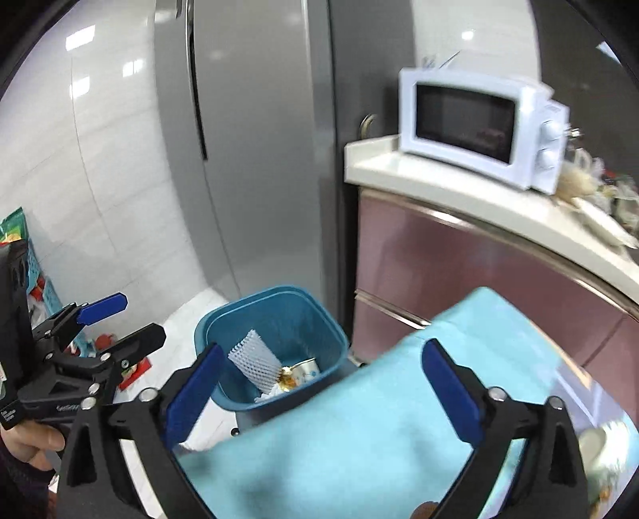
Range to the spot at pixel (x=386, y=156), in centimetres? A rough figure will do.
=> approximately 58 centimetres
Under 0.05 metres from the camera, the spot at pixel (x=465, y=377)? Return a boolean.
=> false
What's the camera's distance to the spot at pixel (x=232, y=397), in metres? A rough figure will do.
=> approximately 0.33 metres
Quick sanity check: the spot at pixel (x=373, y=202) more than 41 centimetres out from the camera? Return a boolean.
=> true
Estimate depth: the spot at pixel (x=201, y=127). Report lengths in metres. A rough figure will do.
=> approximately 0.63 metres
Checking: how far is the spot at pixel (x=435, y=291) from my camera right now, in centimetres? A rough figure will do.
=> approximately 55 centimetres
